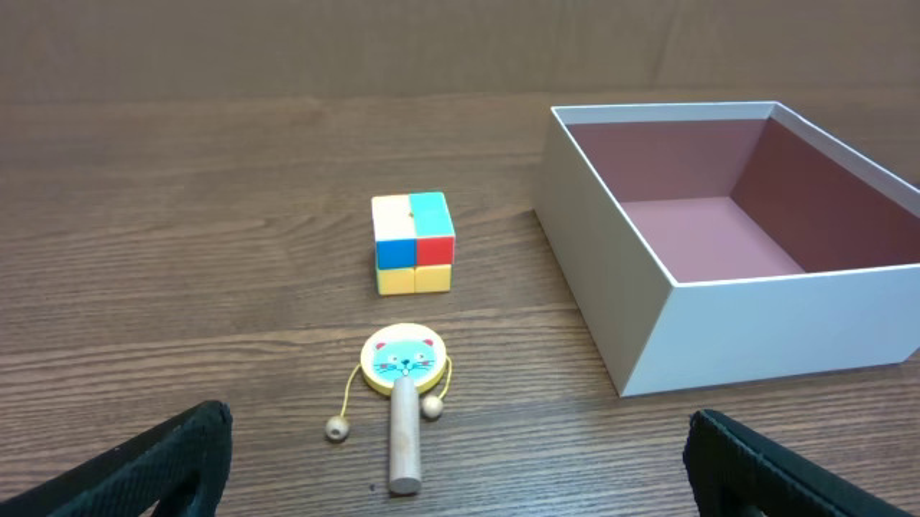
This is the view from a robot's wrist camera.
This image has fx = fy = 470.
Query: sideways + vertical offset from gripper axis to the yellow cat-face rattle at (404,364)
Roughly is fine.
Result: 3 centimeters to the left, then 10 centimeters down
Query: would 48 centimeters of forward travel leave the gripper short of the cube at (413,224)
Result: no
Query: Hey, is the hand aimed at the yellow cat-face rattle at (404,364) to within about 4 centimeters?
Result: no
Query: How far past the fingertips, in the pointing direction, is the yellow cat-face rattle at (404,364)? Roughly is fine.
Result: 14 centimeters
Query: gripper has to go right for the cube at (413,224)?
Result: no
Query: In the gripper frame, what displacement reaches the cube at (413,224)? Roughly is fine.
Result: 3 centimeters to the left, then 4 centimeters down, then 21 centimeters forward
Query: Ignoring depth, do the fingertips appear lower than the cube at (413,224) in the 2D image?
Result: yes
